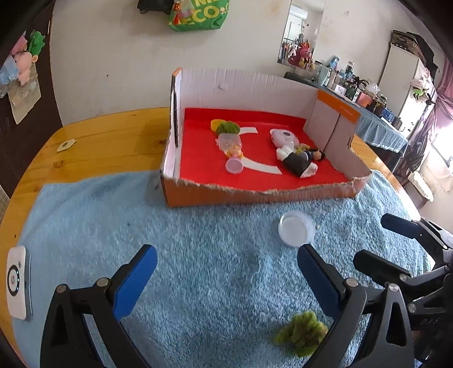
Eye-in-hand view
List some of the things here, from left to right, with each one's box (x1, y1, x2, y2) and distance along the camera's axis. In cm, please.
1. blue towel: [13, 172, 428, 368], 13.6 cm
2. cardboard box: [161, 69, 372, 207], 26.5 cm
3. green moss clump: [215, 121, 240, 136], 25.9 cm
4. clear plastic container: [216, 133, 242, 152], 24.5 cm
5. pink bottle cap: [225, 157, 243, 174], 20.7 cm
6. small doll: [226, 145, 244, 159], 22.5 cm
7. pink plastic toy: [270, 129, 300, 149], 26.5 cm
8. clear plastic lid: [278, 211, 315, 248], 17.6 cm
9. small doll: [295, 144, 325, 161], 25.6 cm

